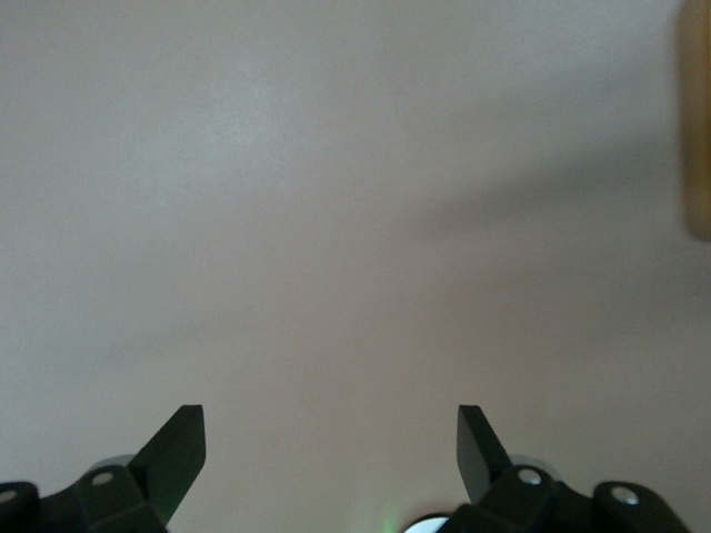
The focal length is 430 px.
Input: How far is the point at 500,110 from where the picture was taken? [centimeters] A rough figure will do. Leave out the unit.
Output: 44
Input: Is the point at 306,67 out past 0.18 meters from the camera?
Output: Yep
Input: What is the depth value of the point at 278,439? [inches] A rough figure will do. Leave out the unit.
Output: 24
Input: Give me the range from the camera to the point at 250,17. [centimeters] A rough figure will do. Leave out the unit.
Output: 43
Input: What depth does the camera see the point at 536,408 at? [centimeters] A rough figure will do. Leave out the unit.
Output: 55
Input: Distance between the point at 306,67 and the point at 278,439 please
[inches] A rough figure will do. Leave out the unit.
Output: 19
